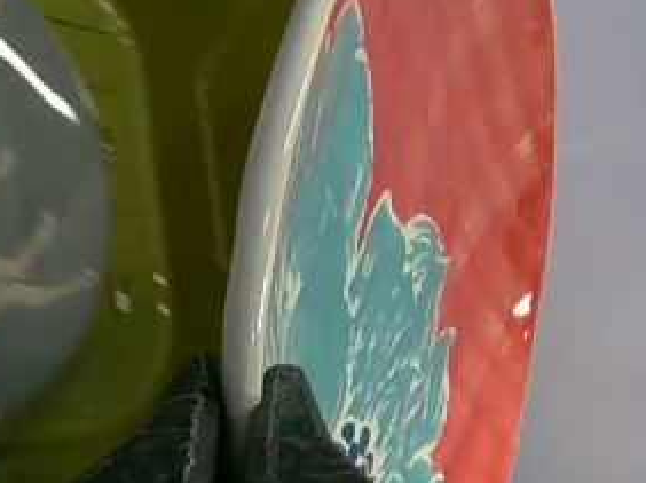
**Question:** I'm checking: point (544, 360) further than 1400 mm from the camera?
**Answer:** no

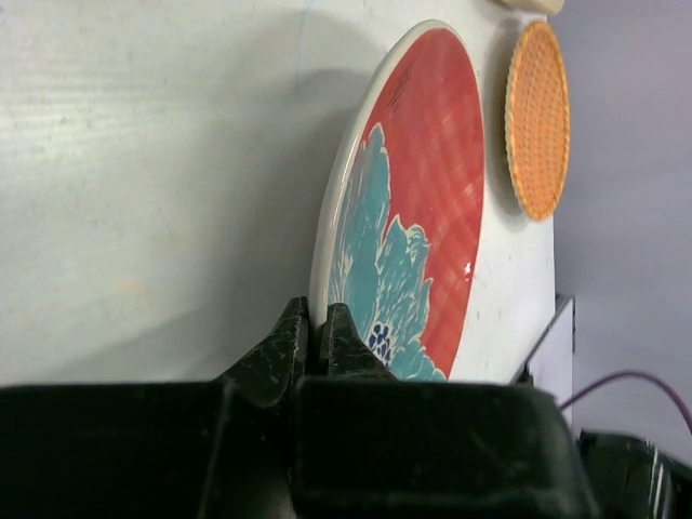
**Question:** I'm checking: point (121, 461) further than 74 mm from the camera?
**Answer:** no

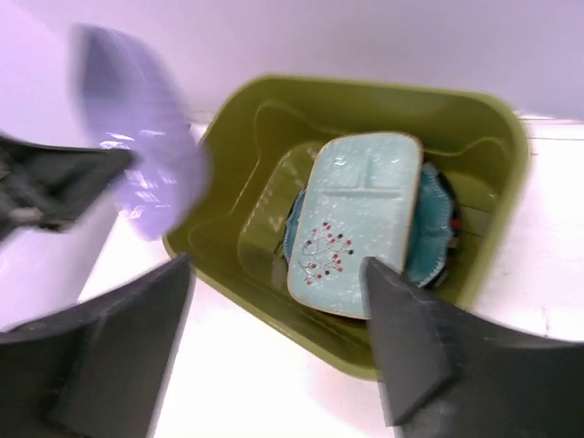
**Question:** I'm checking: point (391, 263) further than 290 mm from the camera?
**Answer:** yes

